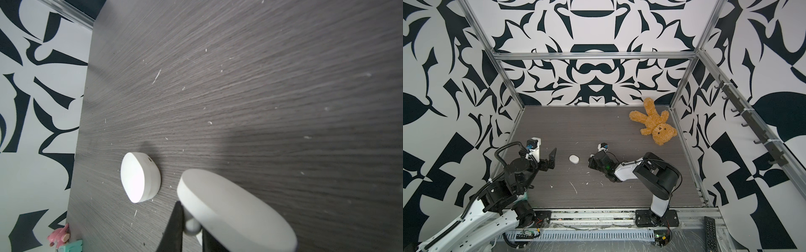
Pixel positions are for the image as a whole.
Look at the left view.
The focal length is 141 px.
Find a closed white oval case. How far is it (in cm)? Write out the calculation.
Position in the image: (139, 176)
Edges: (133, 152), (148, 199)
Size in pixels = sqrt((148 - 133)^2 + (199 - 152)^2) = 49 px
True size ≈ 5.2 cm
Depth = focal length * true size / size in pixels = 141 * 5.2 / 49 = 15.0 cm
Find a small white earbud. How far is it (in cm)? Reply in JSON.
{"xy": [191, 226], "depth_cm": 7.6}
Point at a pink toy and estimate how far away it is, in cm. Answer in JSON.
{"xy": [59, 238], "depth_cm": 36.7}
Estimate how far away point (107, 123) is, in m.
0.297
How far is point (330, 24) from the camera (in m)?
0.082
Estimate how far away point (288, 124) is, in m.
0.089
